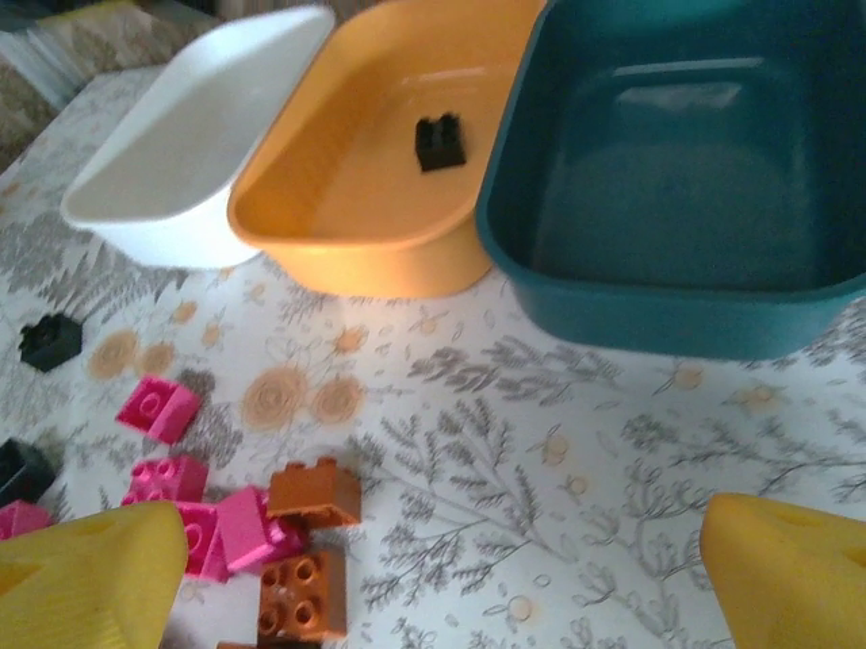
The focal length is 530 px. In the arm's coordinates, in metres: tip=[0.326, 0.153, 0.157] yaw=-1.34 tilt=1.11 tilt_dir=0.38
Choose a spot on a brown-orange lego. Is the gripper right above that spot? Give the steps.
Brown-orange lego: at (302, 605)
Spot straight below the gripper: (550, 630)
Offset right in the image ≈ -0.094 m
Offset up in the image ≈ 0.011 m
Image right, in the arm's axes = (cos(yaw), sin(yaw)) = (cos(-1.34), sin(-1.34)) = (0.229, -0.973)
Image up, in the arm's axes = (-sin(yaw), cos(yaw)) = (0.973, 0.229)
Move = offset right * image right + offset up * image up = -0.094 * (0.229, -0.973) + 0.011 * (0.973, 0.229) = (-0.011, 0.094) m
Goal = tip + move = (0.326, 0.153) + (-0.011, 0.094) = (0.315, 0.247) m
Length of the move = sqrt((-0.011)^2 + 0.094^2) = 0.095 m
Lined up (within 0.02 m)? 0.095 >= 0.02, so no
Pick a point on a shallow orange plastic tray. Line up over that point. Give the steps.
Shallow orange plastic tray: at (332, 196)
Spot straight below the gripper: (550, 630)
Offset right in the image ≈ -0.116 m
Offset up in the image ≈ 0.277 m
Image right, in the arm's axes = (cos(yaw), sin(yaw)) = (cos(-1.34), sin(-1.34)) = (0.229, -0.973)
Image up, in the arm's axes = (-sin(yaw), cos(yaw)) = (0.973, 0.229)
Move = offset right * image right + offset up * image up = -0.116 * (0.229, -0.973) + 0.277 * (0.973, 0.229) = (0.243, 0.176) m
Goal = tip + move = (0.326, 0.153) + (0.243, 0.176) = (0.569, 0.329) m
Length of the move = sqrt(0.243^2 + 0.176^2) = 0.300 m
Lined up before the move (within 0.02 m)? 0.300 >= 0.02, so no
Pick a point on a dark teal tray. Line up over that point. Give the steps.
Dark teal tray: at (671, 202)
Spot straight below the gripper: (550, 630)
Offset right in the image ≈ 0.097 m
Offset up in the image ≈ 0.201 m
Image right, in the arm's axes = (cos(yaw), sin(yaw)) = (cos(-1.34), sin(-1.34)) = (0.229, -0.973)
Image up, in the arm's axes = (-sin(yaw), cos(yaw)) = (0.973, 0.229)
Move = offset right * image right + offset up * image up = 0.097 * (0.229, -0.973) + 0.201 * (0.973, 0.229) = (0.218, -0.048) m
Goal = tip + move = (0.326, 0.153) + (0.218, -0.048) = (0.544, 0.105) m
Length of the move = sqrt(0.218^2 + (-0.048)^2) = 0.223 m
Lined up before the move (within 0.02 m)? 0.223 >= 0.02, so no
